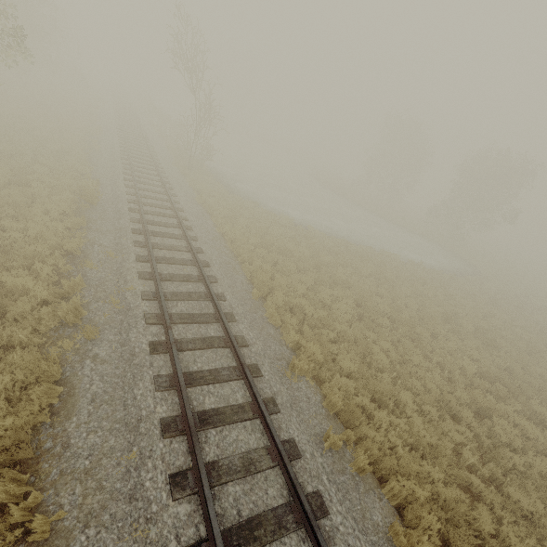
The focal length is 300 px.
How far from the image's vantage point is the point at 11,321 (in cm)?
683

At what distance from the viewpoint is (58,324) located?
7015 millimetres

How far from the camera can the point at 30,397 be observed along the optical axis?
546cm

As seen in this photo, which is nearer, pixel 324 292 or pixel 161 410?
pixel 161 410

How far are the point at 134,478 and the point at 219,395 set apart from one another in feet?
6.89

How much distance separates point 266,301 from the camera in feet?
37.1

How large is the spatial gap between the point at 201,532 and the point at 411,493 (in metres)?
4.57

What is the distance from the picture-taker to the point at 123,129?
24281mm

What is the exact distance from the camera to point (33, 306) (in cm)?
731

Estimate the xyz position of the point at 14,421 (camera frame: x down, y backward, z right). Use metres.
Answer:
(2.56, -5.21, -4.50)

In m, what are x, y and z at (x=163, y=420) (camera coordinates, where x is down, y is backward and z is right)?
(2.72, -5.56, -2.03)

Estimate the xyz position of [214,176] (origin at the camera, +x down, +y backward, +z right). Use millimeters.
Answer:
(-8330, -25478, -5012)

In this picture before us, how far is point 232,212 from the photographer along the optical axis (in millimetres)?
17511

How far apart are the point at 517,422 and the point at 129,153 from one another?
76.2 feet

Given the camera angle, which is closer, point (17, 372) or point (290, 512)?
point (290, 512)

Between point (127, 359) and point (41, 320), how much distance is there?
2.33 meters

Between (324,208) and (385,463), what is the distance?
86.7 ft

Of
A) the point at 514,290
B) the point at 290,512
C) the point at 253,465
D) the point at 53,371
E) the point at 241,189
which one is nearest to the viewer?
the point at 290,512

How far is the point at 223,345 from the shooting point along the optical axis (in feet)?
25.3

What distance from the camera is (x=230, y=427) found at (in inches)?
234

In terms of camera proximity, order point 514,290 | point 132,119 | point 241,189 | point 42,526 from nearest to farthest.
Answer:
point 42,526 → point 241,189 → point 514,290 → point 132,119

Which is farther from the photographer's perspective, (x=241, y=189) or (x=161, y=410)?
(x=241, y=189)
